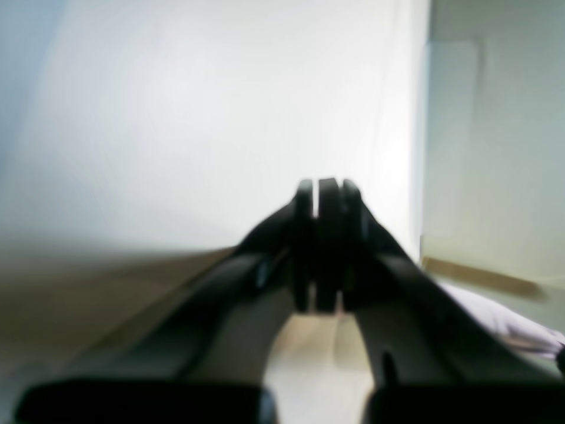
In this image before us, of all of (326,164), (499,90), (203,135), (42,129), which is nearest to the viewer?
(42,129)

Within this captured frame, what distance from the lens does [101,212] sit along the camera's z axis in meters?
0.190

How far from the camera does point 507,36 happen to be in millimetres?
520

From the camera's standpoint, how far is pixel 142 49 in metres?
0.191

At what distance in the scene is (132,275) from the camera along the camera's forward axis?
210 mm

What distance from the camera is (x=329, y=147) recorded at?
0.372 m

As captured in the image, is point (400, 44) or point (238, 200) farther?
point (400, 44)

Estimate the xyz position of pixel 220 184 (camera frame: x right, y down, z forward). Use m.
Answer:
(-0.046, -0.021, 0.252)

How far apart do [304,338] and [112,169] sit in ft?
0.968

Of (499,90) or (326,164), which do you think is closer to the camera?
(326,164)

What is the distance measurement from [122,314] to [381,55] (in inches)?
17.37

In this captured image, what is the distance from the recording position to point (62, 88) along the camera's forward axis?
6.52 inches

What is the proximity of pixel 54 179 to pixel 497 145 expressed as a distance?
2.462 ft

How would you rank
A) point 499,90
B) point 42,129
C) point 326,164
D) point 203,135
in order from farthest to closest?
point 499,90
point 326,164
point 203,135
point 42,129

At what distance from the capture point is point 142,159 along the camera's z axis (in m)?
0.202

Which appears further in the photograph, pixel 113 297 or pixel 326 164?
pixel 326 164

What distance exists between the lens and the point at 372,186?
505 mm

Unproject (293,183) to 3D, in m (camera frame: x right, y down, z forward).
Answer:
(0.012, -0.029, 0.325)

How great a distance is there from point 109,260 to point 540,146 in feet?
2.488

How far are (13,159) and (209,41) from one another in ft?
0.439

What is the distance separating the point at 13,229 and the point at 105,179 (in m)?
0.046

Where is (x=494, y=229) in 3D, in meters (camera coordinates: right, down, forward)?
(0.549, 0.045, 0.768)

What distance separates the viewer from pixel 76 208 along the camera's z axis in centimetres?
18.0
